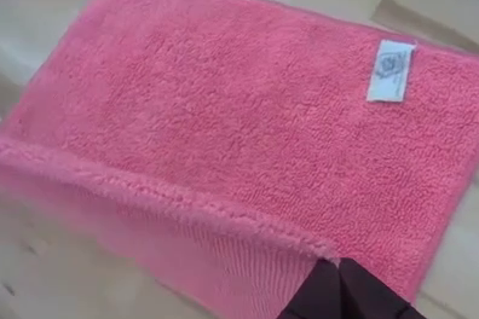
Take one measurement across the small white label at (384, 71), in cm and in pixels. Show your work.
Physical span ≈ 1.9 cm
Edges: (373, 69), (406, 76)
Apparent span = √((406 − 373)² + (76 − 69)²) = 34 px
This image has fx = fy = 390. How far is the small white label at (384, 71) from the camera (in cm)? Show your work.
Depth = focal length × physical span / apparent span = 390 × 1.9 / 34 = 21.8 cm
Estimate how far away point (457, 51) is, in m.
0.220
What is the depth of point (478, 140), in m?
0.202
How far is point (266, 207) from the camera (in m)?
0.219
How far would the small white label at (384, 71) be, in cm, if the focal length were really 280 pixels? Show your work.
Depth = focal length × physical span / apparent span = 280 × 1.9 / 34 = 15.6 cm
